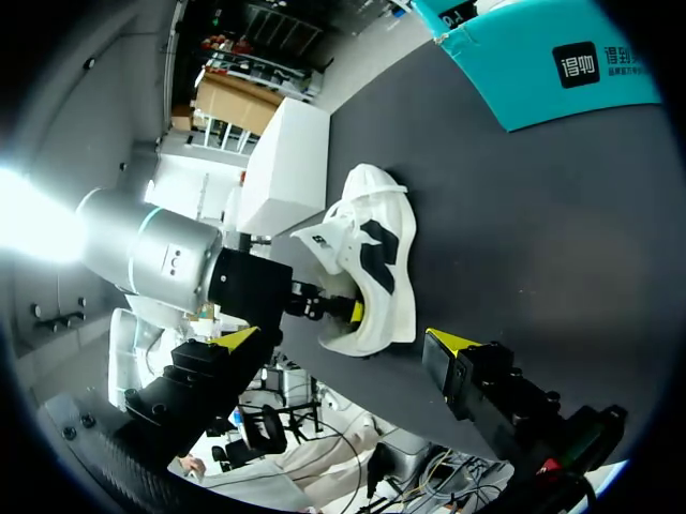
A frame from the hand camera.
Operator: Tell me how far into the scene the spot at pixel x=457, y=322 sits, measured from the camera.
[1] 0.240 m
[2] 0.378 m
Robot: 1
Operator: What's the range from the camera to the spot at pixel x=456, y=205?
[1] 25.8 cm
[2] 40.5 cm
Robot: 1
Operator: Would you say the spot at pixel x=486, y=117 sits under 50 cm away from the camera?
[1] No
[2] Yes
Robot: 2
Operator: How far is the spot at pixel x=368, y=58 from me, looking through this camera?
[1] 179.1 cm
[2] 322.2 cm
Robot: 1
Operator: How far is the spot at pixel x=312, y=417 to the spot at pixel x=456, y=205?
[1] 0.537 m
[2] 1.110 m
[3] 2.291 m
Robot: 3
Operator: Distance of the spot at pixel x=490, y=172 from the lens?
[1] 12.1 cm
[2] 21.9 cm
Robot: 2
